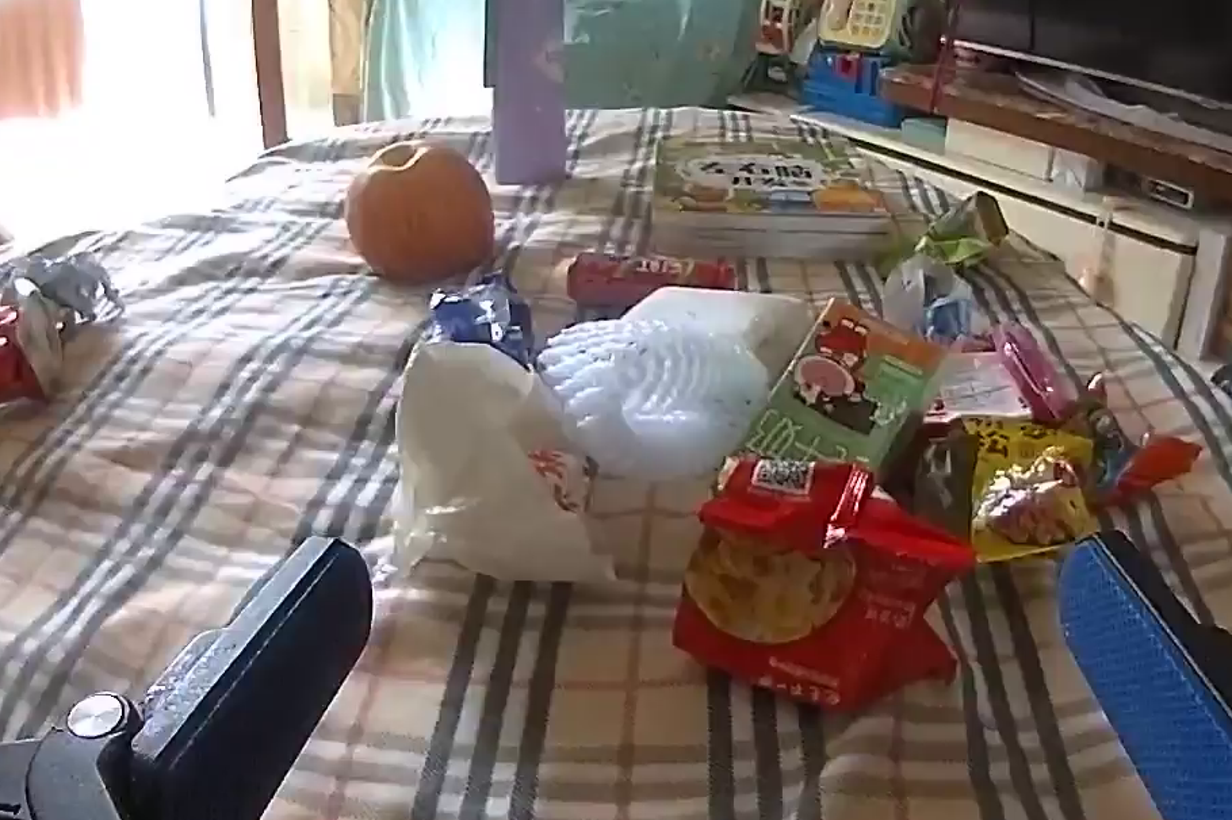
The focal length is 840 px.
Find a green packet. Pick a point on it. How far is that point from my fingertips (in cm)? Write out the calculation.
Where the fingertips would meet: at (708, 519), depth ≈ 13.1 cm
Green packet: at (852, 397), depth ≈ 28.6 cm
Ahead = object depth − fingertip depth = 28.6 − 13.1 = 15.5 cm
Right of the fingertips ≈ 5.0 cm
Down from the fingertips ≈ -0.2 cm
Distance = √(ahead² + right² + down²) = √(15.5² + 5.0² + (-0.2)²) = 16.3 cm
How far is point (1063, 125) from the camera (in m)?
1.346
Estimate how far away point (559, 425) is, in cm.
28.0
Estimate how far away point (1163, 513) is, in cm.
29.9
